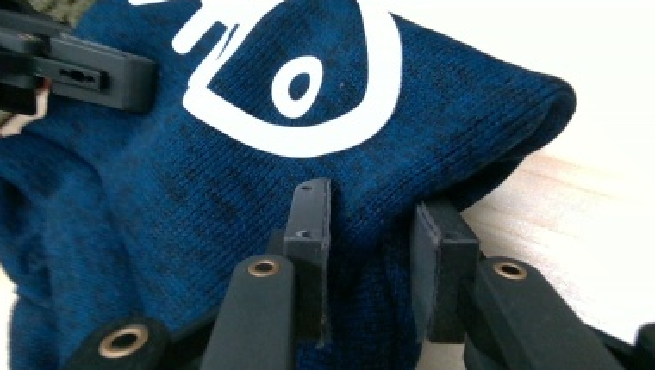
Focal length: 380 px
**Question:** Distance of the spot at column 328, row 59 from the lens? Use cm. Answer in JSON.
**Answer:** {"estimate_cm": 12.0}

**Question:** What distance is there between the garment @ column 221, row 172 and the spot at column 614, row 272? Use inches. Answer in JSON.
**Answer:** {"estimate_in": 4.8}

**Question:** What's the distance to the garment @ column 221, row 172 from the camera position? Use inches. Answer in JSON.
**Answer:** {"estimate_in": 4.8}

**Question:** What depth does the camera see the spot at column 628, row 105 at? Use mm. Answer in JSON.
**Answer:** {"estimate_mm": 136}

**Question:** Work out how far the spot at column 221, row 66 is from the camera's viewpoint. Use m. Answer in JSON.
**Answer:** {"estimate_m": 0.139}

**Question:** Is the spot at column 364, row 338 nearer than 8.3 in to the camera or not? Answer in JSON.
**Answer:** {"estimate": true}

